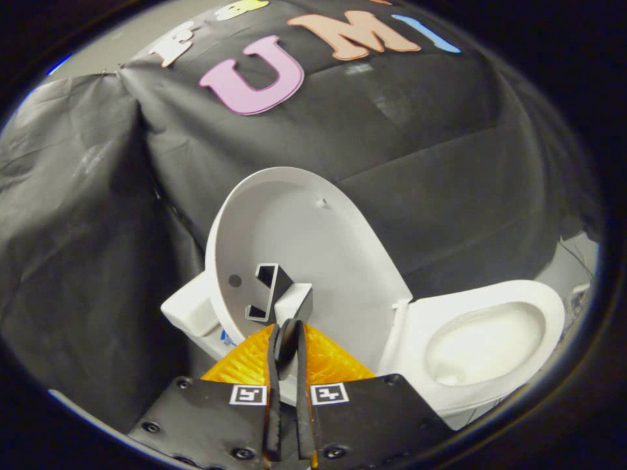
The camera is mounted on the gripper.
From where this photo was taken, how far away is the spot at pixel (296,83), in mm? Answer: 470 millimetres
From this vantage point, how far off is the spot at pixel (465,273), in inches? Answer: 23.0 inches
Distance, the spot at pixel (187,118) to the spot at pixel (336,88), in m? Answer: 0.505 metres
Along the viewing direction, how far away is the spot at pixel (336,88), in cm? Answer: 47.3 centimetres
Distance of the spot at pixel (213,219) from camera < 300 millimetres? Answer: No
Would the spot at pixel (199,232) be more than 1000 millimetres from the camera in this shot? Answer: No
